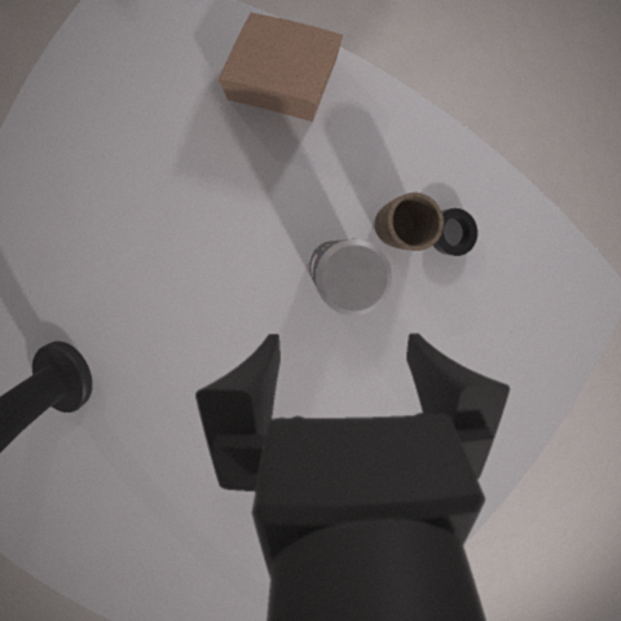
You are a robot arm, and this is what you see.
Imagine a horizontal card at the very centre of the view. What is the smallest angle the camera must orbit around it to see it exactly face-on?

11°.

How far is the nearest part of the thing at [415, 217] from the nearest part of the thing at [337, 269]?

27 mm.

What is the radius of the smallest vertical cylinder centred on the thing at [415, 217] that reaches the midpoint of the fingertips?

109 mm.

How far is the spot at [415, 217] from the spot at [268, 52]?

225 mm.

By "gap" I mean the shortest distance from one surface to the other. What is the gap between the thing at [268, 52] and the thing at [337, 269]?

129 mm.

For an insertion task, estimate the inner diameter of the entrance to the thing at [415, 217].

45 mm.

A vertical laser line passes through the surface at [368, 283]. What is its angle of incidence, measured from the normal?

0°.

